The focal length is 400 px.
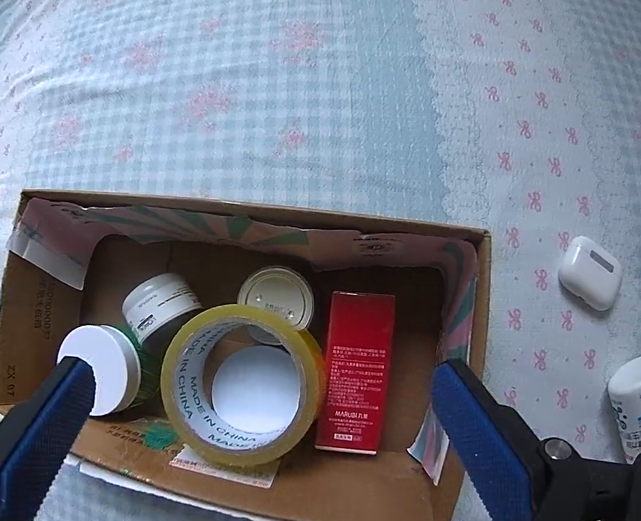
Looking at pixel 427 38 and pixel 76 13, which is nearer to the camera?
pixel 427 38

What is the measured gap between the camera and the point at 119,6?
378 mm

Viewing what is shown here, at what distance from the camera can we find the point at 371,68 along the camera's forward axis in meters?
0.320

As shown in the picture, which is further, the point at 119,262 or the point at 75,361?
the point at 119,262

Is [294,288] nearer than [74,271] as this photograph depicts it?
Yes

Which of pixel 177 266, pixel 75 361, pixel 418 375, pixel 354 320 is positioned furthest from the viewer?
pixel 177 266

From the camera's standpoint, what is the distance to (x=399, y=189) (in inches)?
11.92

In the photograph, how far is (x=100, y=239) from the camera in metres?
0.316

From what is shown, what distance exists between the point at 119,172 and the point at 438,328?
31.0 centimetres

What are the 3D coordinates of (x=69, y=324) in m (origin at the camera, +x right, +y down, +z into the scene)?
(-0.213, 0.058, 0.292)

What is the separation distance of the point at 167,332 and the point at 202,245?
78 mm

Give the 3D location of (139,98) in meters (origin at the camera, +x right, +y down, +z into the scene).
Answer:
(-0.176, -0.162, 0.347)

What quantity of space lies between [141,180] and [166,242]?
0.229ft

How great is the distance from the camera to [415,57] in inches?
12.45

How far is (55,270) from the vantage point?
0.885ft

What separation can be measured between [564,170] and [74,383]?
354 millimetres

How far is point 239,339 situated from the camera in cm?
29.8

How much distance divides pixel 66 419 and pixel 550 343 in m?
0.311

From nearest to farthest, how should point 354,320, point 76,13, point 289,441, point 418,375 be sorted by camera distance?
point 289,441
point 354,320
point 418,375
point 76,13

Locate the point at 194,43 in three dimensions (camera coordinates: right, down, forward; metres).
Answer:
(-0.121, -0.221, 0.349)

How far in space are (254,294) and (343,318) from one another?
0.203 ft

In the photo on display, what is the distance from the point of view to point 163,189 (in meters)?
0.327

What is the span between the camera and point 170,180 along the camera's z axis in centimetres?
32.8
